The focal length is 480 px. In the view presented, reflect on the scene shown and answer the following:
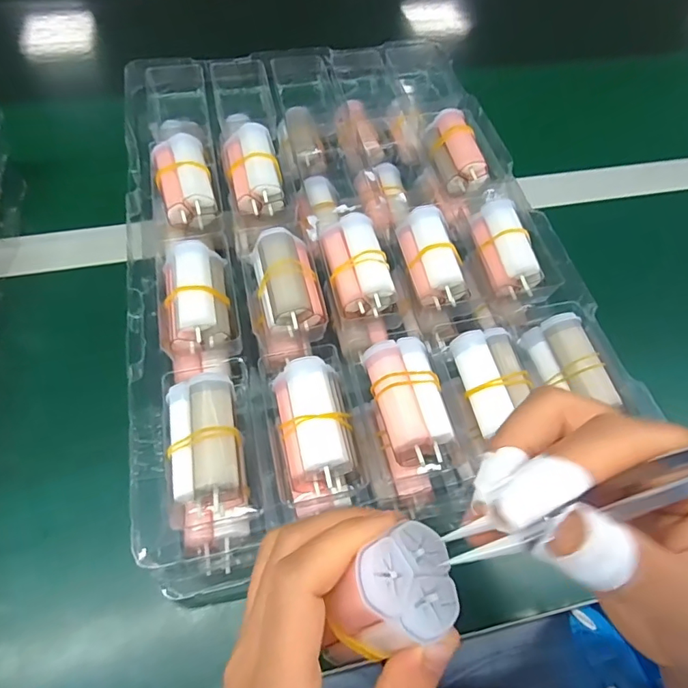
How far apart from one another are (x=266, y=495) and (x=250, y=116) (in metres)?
0.329

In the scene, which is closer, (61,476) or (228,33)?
(61,476)

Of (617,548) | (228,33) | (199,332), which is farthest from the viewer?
(228,33)

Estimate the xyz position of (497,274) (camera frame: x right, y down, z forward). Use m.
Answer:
(0.103, -0.046, 0.319)

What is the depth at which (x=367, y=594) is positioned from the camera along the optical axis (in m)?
0.152

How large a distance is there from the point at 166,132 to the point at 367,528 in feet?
1.209

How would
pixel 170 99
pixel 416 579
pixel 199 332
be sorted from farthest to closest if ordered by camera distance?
pixel 170 99 > pixel 199 332 > pixel 416 579

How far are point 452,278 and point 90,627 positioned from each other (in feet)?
0.924

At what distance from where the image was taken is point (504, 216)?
0.324 meters

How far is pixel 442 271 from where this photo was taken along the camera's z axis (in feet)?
0.983

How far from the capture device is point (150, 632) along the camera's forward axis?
25.5cm

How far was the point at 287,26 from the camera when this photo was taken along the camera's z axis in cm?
138.7

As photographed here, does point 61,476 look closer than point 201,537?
No

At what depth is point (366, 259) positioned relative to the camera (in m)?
0.294

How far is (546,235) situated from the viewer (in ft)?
1.097

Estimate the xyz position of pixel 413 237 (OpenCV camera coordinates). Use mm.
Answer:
(46, -71, 318)

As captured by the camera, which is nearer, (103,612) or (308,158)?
(103,612)

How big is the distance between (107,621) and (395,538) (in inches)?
7.47

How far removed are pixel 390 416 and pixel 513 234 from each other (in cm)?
15.3

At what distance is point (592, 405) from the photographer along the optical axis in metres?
0.172

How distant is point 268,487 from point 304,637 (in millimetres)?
127

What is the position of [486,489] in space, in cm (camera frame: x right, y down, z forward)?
(4.6, 4.7, 15.4)

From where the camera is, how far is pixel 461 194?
0.363 meters
